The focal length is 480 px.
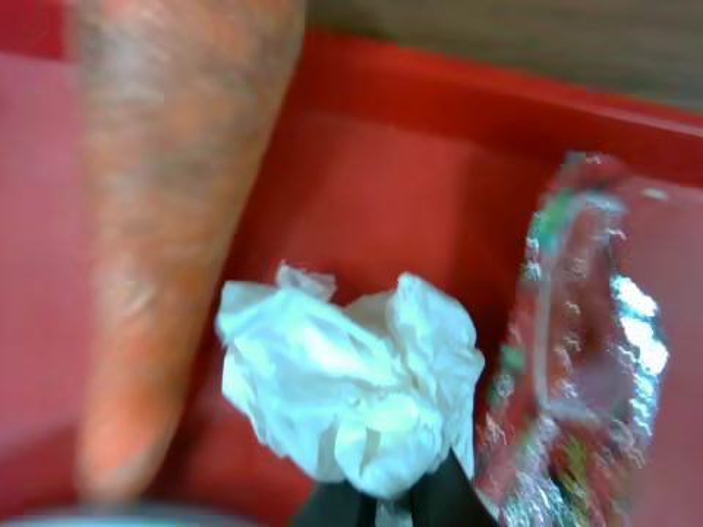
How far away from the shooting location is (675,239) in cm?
12.2

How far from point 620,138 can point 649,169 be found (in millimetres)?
18

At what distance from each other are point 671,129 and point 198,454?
139 millimetres

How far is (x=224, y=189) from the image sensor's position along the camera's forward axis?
0.090 metres

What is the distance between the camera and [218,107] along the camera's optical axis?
81mm

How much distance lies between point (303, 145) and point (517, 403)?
0.081 metres

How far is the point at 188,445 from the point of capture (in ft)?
0.411

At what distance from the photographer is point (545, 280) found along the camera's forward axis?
0.344 ft

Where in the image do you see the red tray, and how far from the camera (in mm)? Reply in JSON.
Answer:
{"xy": [413, 88], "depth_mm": 104}

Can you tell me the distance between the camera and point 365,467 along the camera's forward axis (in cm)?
6.8

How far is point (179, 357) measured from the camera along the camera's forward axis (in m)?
0.105

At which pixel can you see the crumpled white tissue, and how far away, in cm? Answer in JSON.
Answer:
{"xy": [349, 381], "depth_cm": 8.7}

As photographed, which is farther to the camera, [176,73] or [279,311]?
[279,311]

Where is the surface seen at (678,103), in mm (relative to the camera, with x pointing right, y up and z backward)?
(89, 44, -120)

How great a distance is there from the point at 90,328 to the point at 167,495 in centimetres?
4.7

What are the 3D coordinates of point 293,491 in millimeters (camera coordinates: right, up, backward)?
(-15, -60, -127)

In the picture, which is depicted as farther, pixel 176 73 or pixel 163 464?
pixel 163 464

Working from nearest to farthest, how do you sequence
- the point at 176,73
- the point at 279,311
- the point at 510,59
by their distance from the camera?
the point at 176,73
the point at 279,311
the point at 510,59

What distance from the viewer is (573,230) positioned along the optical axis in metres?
0.105
